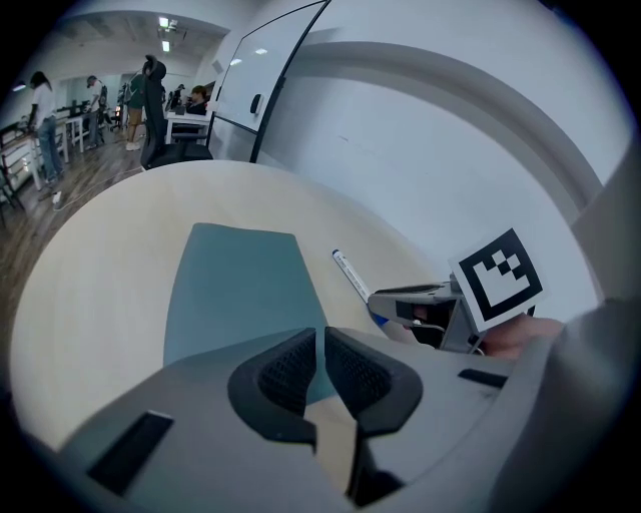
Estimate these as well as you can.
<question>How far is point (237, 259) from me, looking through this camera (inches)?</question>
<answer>6.6 inches.</answer>
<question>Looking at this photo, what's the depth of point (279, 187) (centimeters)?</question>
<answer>42.2 centimeters.</answer>
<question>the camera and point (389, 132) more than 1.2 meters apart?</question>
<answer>No.</answer>
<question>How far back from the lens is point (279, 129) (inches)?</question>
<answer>38.4 inches.</answer>
